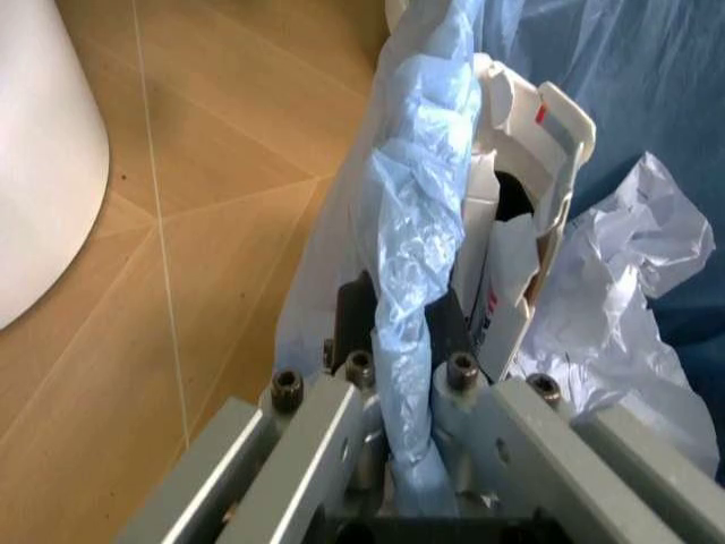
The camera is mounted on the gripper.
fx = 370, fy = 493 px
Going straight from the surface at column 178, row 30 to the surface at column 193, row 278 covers 32.9 cm.
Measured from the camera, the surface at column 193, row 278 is 42.7 cm away.
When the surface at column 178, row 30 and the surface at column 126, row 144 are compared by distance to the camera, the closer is the surface at column 126, row 144.
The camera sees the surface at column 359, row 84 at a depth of 58.3 cm.
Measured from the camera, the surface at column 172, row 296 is 41.5 cm away.
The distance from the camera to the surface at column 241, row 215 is 46.6 cm.
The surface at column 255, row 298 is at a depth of 43.1 cm.
